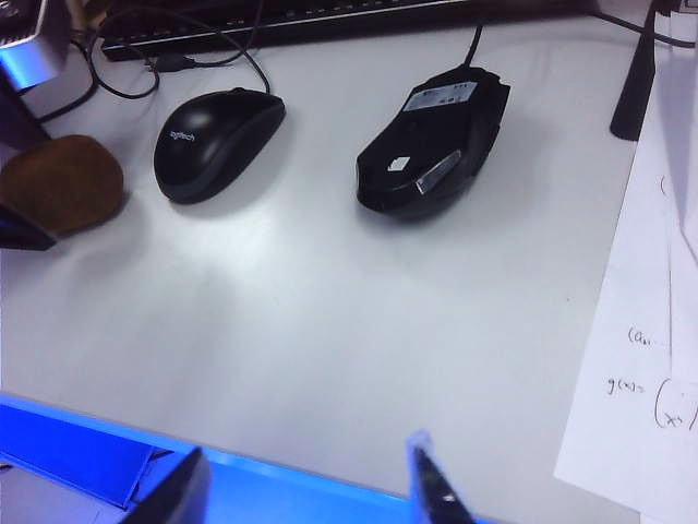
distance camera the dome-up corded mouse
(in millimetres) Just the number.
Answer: 314
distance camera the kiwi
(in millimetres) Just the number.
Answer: 306
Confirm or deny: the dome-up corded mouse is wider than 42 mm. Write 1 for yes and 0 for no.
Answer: 1
